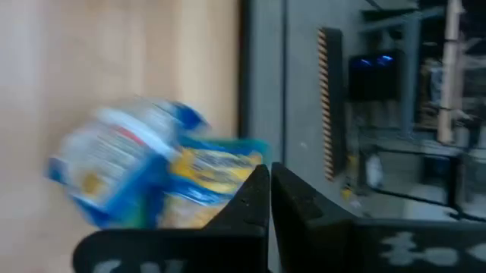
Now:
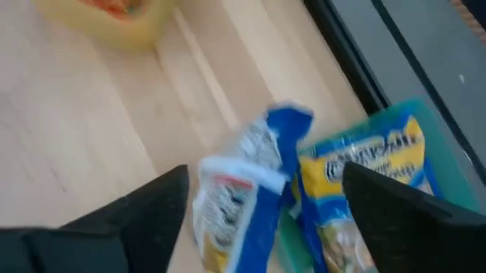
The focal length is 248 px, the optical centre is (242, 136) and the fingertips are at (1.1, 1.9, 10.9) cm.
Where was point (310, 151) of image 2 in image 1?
[183, 141]
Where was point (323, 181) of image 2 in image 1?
[186, 165]
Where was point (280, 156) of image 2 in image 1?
[175, 136]
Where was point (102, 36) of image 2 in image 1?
out of view
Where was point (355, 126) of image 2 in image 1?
[221, 140]
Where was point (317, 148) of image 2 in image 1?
[189, 141]
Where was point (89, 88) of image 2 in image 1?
out of view
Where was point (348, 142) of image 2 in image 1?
[211, 148]
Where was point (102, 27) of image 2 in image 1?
out of view
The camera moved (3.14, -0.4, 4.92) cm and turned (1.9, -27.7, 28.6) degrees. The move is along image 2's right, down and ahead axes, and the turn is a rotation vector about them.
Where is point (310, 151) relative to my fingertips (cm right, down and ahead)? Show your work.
Same point in image 1: (183, 141)
Lens distortion: small
Corrected for the turn = (183, 141) rotated by (-1.9, 27.7, -28.6) degrees = (312, 147)
Disparity in y = 147 − 151 = -4 px, too small to triangulate
Depth by eye ≈ 20.8 cm
Right of the camera = (x − centre x) × depth ÷ focal length = (310 − 242) × 20.8 ÷ 248 = 5.7 cm
Down from the camera = (y − centre y) × depth ÷ focal length = (151 − 136) × 20.8 ÷ 248 = 1.3 cm
Offset = (right, down, depth) − fingertips = (5.7, 1.3, 20.8) − (1.1, 1.9, 10.9) = (4.6, -0.6, 9.9) cm
Would the fingertips close on that exact spot? no
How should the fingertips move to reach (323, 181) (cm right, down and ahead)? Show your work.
Same point in image 1: (186, 165)
Lens distortion: too large to triangulate
Depth by eye ≈ 19.4 cm
Right of the camera = (x − centre x) × depth ÷ focal length = (323 − 242) × 19.4 ÷ 248 = 6.3 cm
Down from the camera = (y − centre y) × depth ÷ focal length = (181 − 136) × 19.4 ÷ 248 = 3.5 cm
Offset = (right, down, depth) − fingertips = (6.3, 3.5, 19.4) − (1.1, 1.9, 10.9) = (5.2, 1.6, 8.5) cm
Would the fingertips close on that exact spot? no
